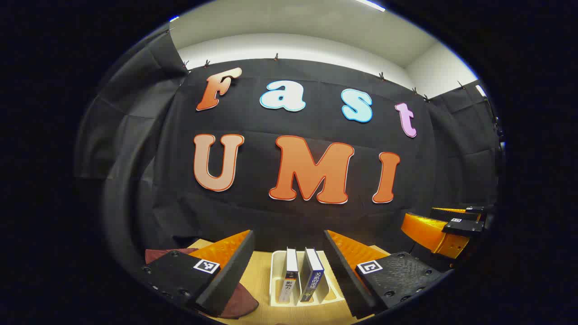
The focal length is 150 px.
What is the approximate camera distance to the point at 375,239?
67.9 centimetres

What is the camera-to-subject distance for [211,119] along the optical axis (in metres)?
0.67

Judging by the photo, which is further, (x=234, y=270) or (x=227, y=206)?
(x=227, y=206)

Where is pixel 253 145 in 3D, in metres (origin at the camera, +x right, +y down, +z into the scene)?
(-0.166, -0.107, 0.664)

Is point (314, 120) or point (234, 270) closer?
point (234, 270)

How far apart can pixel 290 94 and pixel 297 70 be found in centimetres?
22.2

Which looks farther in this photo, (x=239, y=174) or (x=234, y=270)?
(x=239, y=174)

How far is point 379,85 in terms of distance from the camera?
718 millimetres

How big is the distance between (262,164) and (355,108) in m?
0.62

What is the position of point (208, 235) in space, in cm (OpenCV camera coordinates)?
(-46.6, 46.5, 65.8)

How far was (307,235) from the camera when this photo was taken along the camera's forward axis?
0.68 metres

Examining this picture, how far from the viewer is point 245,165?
662 millimetres

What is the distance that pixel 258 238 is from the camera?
2.202ft

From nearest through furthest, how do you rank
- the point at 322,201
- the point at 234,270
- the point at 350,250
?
the point at 234,270
the point at 350,250
the point at 322,201

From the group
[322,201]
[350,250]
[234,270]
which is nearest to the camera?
[234,270]

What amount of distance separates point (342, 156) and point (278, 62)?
0.77m

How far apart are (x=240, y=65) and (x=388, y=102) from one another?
3.359ft

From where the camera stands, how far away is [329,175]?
0.65 meters

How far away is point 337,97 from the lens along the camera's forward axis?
69.8cm

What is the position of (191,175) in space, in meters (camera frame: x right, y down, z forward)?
(-0.527, 0.062, 0.663)

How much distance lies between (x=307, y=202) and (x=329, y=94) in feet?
2.20

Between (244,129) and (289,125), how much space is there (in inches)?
8.75

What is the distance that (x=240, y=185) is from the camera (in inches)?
25.89
